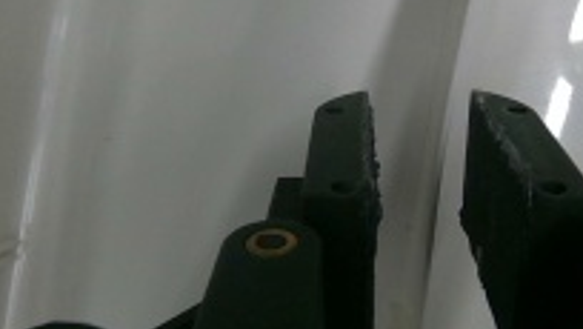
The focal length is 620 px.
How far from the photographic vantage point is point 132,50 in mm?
131

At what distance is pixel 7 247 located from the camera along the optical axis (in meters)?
0.13

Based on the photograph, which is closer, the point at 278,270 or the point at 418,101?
the point at 278,270

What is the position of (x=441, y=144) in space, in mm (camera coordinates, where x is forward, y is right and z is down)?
(127, 31, -4)

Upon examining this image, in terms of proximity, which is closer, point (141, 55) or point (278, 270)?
point (278, 270)

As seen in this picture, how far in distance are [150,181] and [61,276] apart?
0.03 m

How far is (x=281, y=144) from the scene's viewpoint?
130 mm

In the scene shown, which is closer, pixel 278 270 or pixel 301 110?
pixel 278 270

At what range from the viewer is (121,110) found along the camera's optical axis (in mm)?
133

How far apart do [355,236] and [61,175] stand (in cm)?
8.3

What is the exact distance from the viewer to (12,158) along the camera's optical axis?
12.9 centimetres

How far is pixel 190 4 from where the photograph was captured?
129 mm

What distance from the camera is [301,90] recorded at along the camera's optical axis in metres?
0.13

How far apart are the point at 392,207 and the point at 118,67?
6.4cm

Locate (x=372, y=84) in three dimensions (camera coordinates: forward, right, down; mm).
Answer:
(127, 17, -17)

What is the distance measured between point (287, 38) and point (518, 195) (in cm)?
6.7

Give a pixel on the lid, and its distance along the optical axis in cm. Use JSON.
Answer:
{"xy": [432, 47], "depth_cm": 12.5}

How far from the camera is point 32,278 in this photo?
0.450 feet
